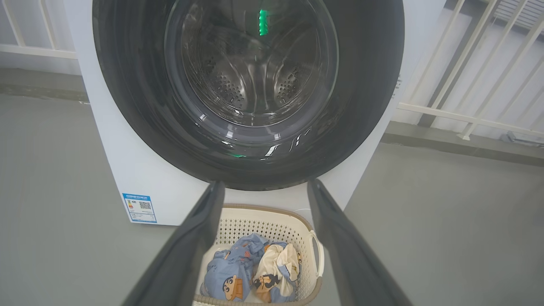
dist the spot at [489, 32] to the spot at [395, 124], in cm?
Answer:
approx. 67.3 centimeters
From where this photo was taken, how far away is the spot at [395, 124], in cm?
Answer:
approx. 141.5 centimeters
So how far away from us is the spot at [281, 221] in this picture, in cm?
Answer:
approx. 54.6 centimeters
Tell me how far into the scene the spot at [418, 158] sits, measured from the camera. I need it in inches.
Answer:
approx. 47.3 inches
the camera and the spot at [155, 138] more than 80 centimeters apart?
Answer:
no
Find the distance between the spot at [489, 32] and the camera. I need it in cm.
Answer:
approx. 104.4 centimeters
